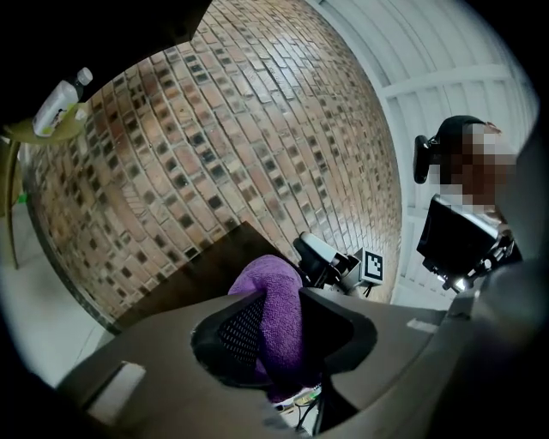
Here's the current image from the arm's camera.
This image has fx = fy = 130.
In this image, the depth of pixel x=368, y=159 is roughly 71.2 cm.
The scene depth at pixel x=195, y=225 is 41.0 cm.
In camera coordinates, pixel x=276, y=289 has a depth of 9.4 cm.
